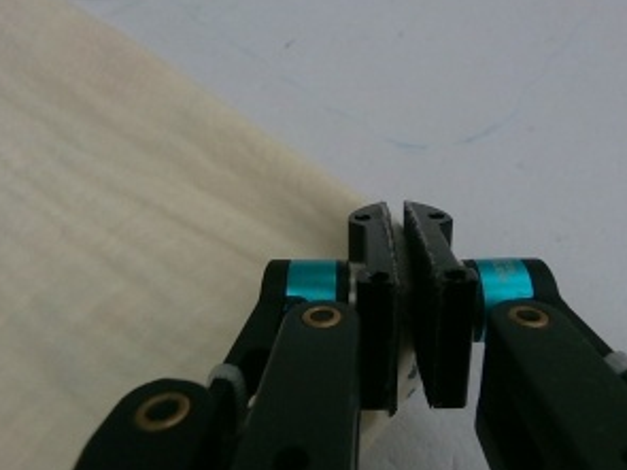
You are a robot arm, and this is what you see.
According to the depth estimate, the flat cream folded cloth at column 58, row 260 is 12.5 cm from the camera.
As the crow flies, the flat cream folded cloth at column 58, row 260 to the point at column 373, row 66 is 11.2 cm.
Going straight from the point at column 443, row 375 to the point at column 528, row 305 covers 1.9 cm.
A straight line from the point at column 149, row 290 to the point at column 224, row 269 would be 1.9 cm long.
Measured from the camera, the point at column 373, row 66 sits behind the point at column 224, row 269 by 3.2 cm.
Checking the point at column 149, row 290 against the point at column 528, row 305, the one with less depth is the point at column 528, row 305.
